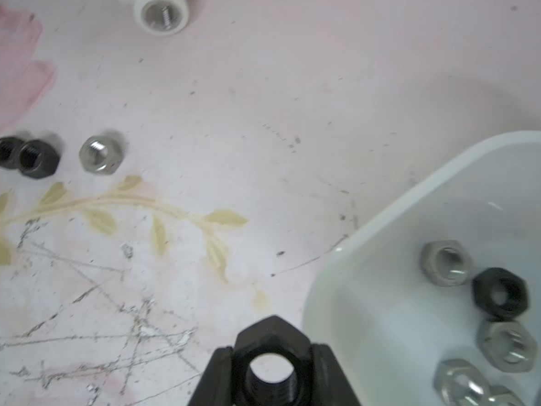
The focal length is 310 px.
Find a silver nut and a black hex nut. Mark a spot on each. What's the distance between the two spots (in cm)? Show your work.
Silver nut: pixel (460, 381), depth ≈ 17.4 cm
Black hex nut: pixel (499, 287), depth ≈ 18.1 cm
Offset across the image ≈ 5.5 cm
Depth offset = 18.1 - 17.4 = 0.7 cm
Total distance = √(offset across the image² + depth offset²) = √(5.5² + 0.7²) = 5.5 cm
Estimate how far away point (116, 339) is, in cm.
20.0
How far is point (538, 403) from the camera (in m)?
0.170
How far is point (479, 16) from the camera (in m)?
0.226
